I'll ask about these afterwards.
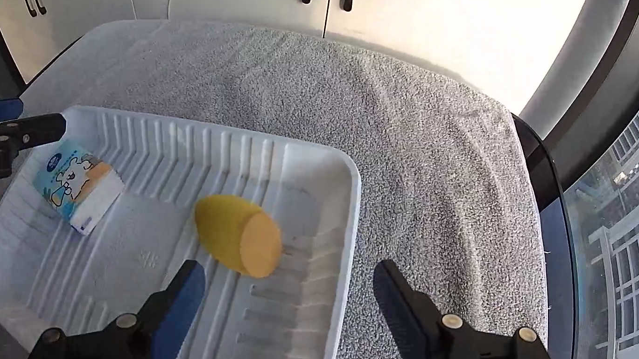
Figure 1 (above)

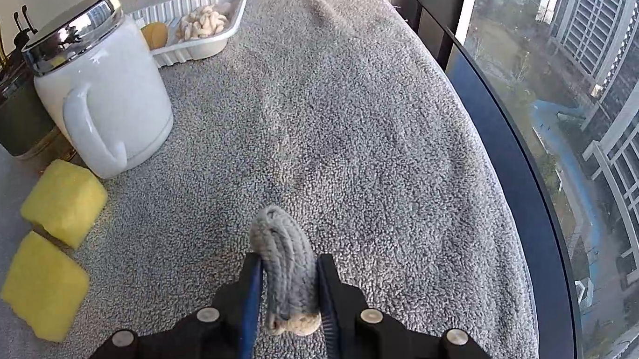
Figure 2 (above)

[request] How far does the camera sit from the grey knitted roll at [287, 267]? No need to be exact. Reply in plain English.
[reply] The distance between the camera and the grey knitted roll at [287, 267] comes out to 4 inches.
